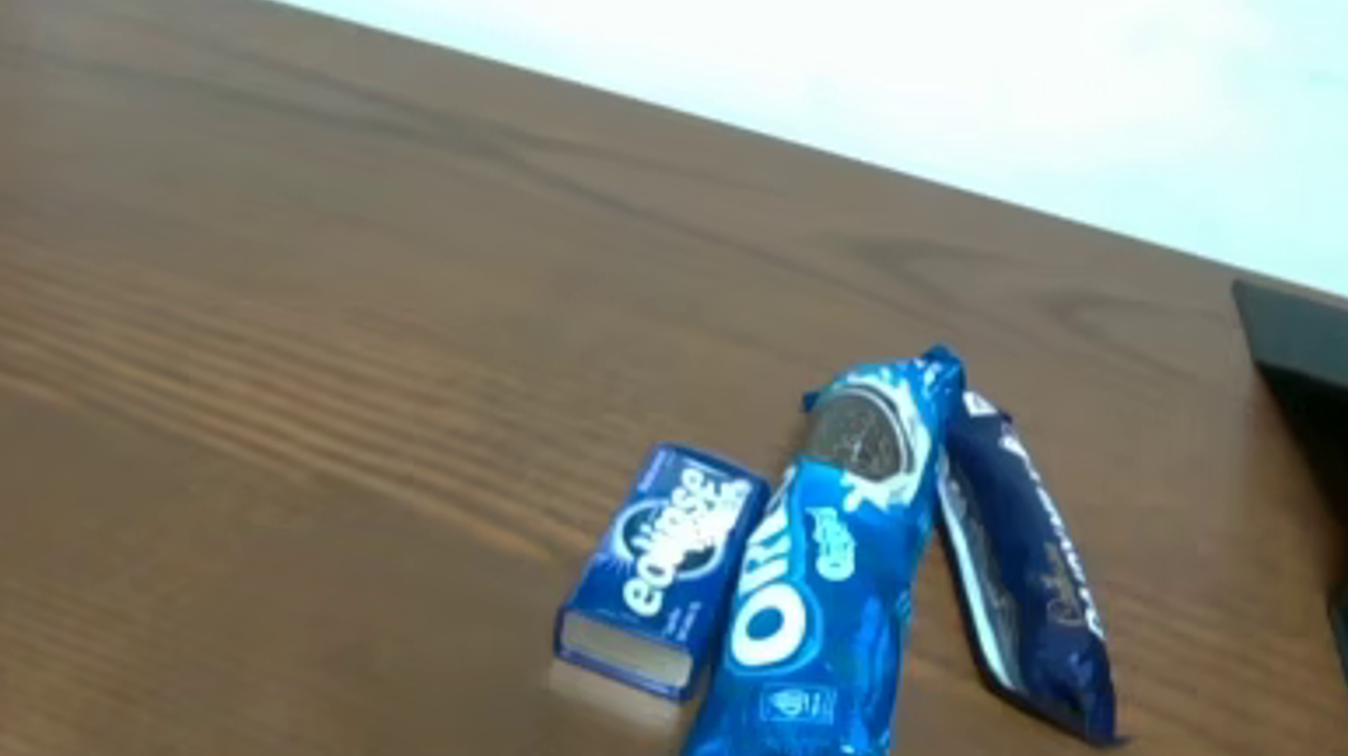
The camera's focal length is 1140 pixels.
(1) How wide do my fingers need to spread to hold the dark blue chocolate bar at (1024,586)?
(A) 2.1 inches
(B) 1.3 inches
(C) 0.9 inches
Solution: (B) 1.3 inches
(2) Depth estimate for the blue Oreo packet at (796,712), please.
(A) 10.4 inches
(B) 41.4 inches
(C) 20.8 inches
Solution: (A) 10.4 inches
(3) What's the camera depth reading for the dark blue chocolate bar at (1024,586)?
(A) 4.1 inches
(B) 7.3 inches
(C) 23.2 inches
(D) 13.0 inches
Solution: (D) 13.0 inches
